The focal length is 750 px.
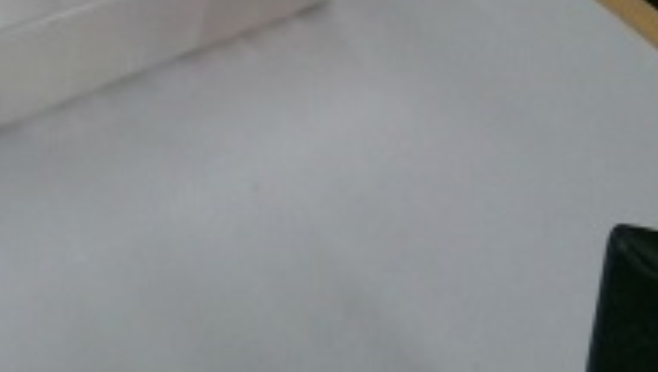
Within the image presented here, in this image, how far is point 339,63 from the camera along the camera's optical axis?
30.1 centimetres

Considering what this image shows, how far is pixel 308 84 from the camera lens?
0.289m

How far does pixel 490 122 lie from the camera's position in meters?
0.307

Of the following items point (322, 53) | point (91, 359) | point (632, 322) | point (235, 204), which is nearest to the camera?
point (632, 322)

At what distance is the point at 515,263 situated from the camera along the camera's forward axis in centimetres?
26.9

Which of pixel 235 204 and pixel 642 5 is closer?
pixel 235 204

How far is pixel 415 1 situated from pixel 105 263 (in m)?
0.190

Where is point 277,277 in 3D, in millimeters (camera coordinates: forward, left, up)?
(235, 17, -29)

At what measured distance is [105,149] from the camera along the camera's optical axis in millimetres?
241

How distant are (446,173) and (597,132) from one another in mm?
78

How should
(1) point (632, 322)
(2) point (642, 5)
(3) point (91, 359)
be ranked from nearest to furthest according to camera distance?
(1) point (632, 322), (3) point (91, 359), (2) point (642, 5)

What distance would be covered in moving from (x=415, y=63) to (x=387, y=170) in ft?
0.199

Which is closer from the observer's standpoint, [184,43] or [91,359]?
[91,359]

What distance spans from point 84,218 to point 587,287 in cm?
17.2

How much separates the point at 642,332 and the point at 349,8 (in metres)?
0.250

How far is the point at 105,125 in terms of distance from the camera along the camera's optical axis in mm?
247

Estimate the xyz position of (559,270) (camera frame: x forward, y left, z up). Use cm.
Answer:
(27.3, -7.8, -2.9)

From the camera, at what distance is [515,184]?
0.954ft

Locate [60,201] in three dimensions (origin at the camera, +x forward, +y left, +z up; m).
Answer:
(0.224, 0.084, -0.005)

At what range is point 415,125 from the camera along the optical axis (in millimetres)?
293

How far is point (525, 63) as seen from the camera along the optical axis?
13.18 inches

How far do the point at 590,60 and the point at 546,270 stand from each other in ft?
0.400

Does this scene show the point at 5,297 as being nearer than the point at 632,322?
No
